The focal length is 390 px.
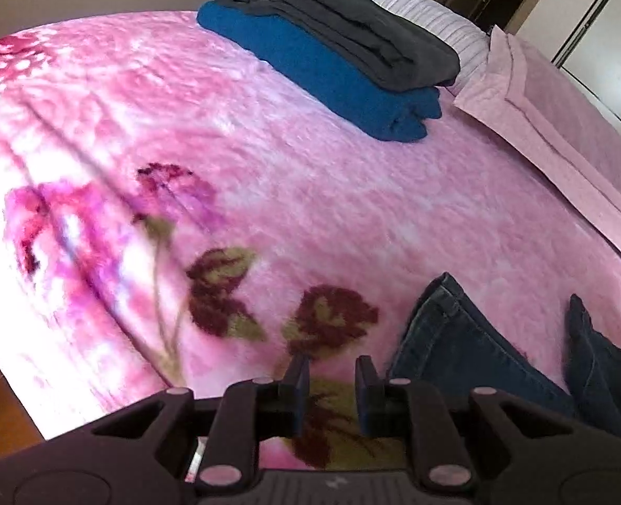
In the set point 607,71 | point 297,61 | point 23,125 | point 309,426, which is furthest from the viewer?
point 607,71

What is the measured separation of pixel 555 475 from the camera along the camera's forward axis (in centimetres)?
5.0

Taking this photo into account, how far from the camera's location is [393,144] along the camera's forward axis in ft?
1.381

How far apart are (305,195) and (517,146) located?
510 mm

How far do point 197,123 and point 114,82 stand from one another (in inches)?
3.22

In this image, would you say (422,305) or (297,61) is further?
(297,61)

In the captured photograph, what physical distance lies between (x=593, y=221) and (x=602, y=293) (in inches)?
7.82

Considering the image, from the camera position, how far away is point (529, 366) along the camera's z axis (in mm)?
246

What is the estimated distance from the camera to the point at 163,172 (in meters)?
0.225

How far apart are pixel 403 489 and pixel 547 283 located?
422 millimetres

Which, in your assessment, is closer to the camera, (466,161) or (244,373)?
(244,373)

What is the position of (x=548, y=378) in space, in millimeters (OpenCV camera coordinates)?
(199, 104, 275)

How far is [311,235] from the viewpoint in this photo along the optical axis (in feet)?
0.819

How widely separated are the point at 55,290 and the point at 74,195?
0.183 feet

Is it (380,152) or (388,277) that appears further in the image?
(380,152)

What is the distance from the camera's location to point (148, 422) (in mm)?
82

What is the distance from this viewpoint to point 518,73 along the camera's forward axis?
57.9 centimetres

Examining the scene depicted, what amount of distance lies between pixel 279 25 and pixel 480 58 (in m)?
0.476

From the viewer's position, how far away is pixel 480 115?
59.0 centimetres

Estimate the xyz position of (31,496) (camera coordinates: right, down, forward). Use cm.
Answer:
(-4.9, 4.0, 4.4)

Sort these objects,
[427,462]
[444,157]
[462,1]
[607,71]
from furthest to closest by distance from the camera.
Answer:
[462,1] → [607,71] → [444,157] → [427,462]

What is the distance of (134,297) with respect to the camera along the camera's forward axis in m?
0.171

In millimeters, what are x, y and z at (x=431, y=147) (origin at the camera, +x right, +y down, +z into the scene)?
(154, -137, 477)
